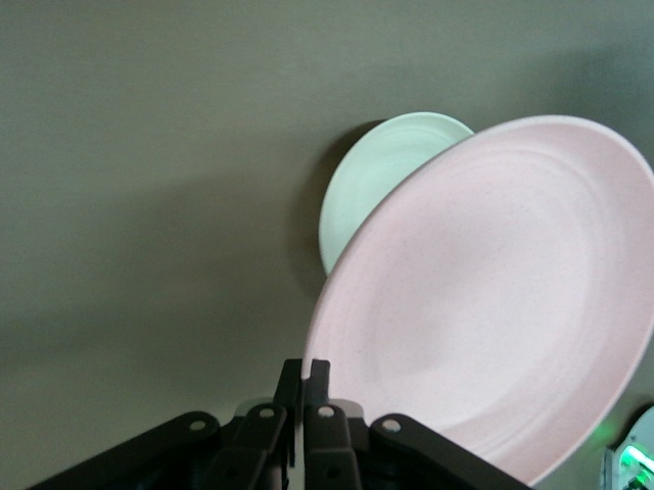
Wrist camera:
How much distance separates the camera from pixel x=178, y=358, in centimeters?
32.4 cm
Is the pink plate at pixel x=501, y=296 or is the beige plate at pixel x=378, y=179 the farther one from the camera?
the beige plate
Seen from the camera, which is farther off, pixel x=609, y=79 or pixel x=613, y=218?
pixel x=609, y=79
